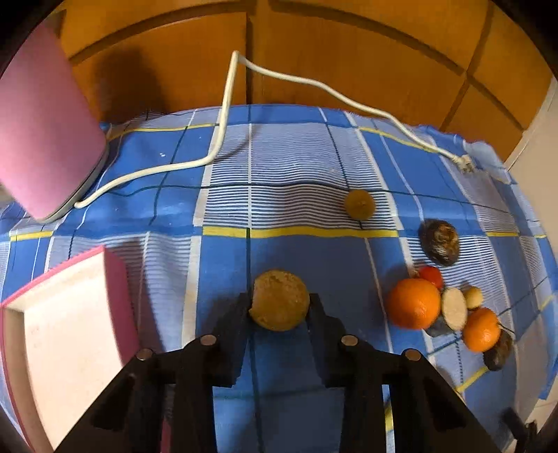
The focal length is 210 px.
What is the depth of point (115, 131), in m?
0.207
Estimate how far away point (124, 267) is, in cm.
12.2
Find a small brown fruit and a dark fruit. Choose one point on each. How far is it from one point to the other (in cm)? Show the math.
Small brown fruit: at (360, 205), depth: about 15.8 cm
Dark fruit: at (438, 241), depth: about 14.8 cm
Gap in the image plane: about 8.0 cm
Depth gap = 15.8 - 14.8 = 1.0 cm
Total distance = sqrt(gap in the image plane^2 + depth gap^2) = sqrt(8.0^2 + 1.0^2) = 8.1 cm
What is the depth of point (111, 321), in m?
0.086
